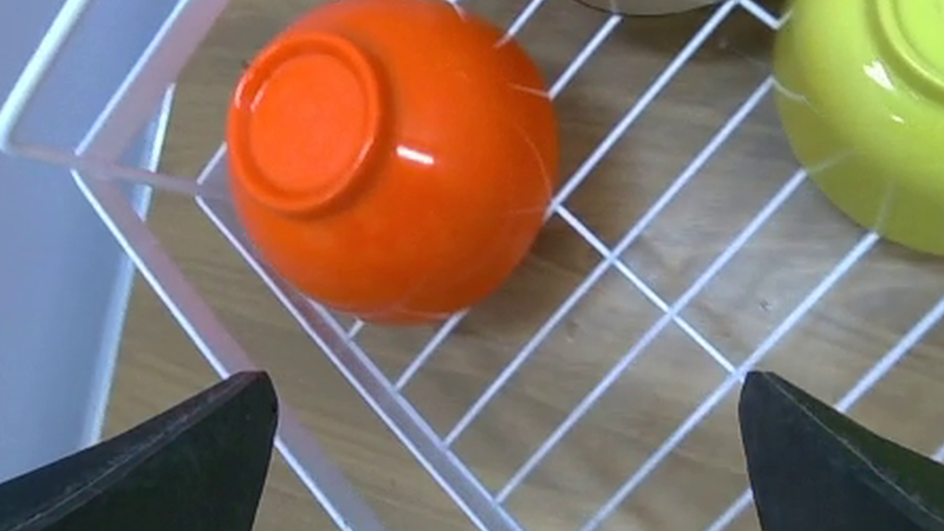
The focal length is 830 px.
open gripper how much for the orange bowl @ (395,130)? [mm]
97 mm

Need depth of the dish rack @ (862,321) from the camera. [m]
0.273 m

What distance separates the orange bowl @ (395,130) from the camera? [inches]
9.0 in

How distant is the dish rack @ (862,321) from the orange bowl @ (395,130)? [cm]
16.2 cm

